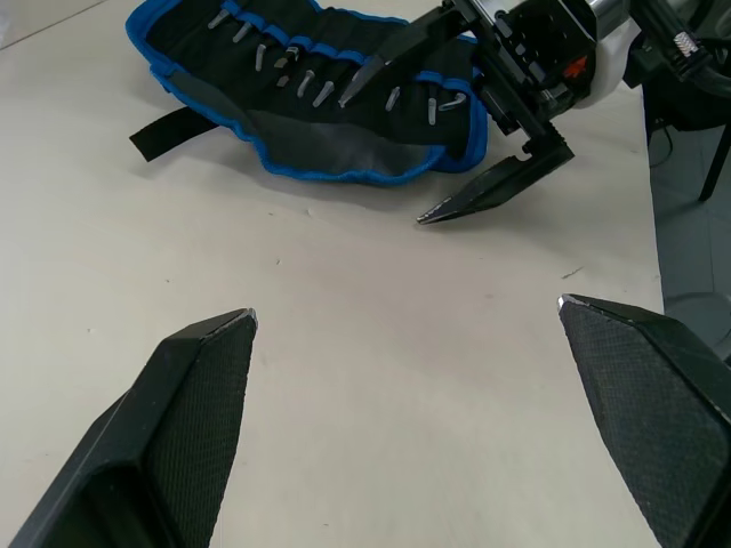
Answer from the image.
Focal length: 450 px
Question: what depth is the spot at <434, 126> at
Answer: around 0.247 m

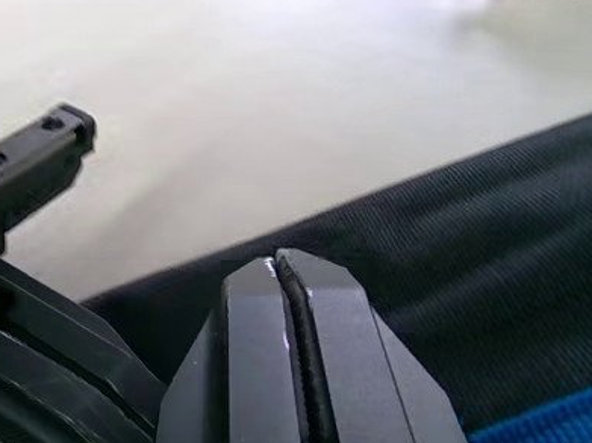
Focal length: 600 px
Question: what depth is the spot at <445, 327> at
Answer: around 0.117 m

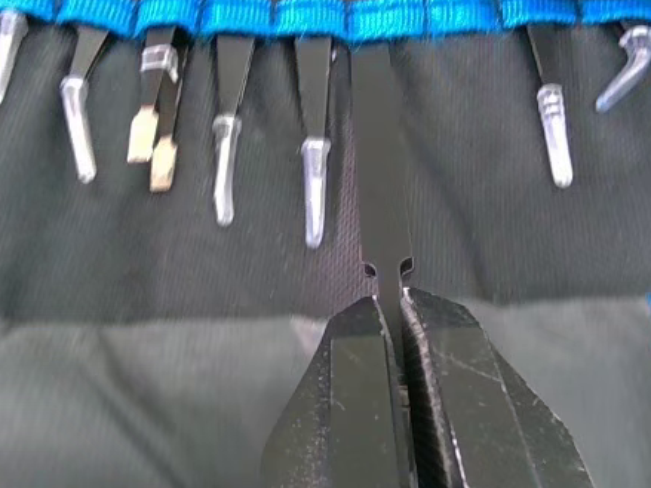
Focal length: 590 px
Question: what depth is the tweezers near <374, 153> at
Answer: around 0.132 m

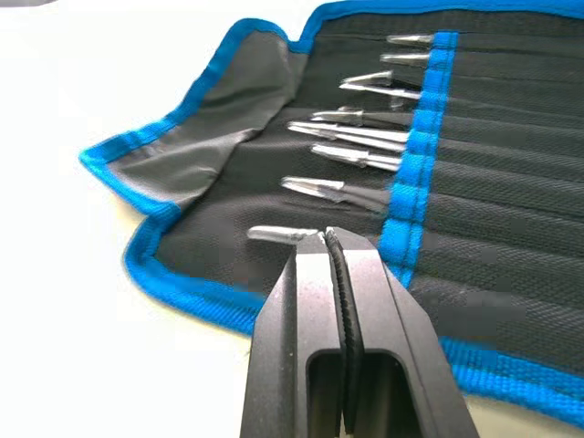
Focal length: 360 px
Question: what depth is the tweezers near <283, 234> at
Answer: around 0.124 m

